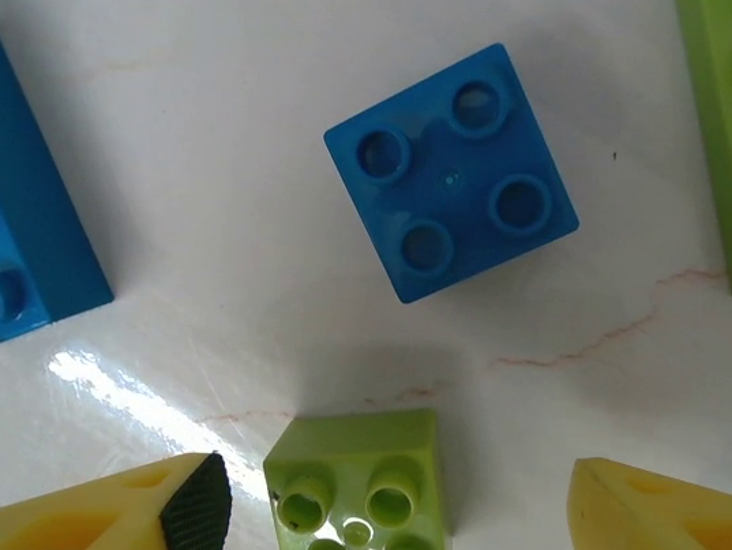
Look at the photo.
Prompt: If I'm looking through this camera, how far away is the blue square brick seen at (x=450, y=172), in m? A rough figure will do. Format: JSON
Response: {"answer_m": 0.08}

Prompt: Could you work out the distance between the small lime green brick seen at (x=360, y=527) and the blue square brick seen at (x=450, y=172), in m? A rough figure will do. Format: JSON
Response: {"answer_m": 0.06}

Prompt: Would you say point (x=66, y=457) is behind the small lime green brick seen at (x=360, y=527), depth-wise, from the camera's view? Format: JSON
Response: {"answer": true}

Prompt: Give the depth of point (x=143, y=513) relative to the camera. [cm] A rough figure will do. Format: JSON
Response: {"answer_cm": 7}

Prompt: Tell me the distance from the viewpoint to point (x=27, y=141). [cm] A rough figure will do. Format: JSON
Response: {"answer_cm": 11}

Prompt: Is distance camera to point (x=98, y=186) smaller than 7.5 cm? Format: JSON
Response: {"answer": false}

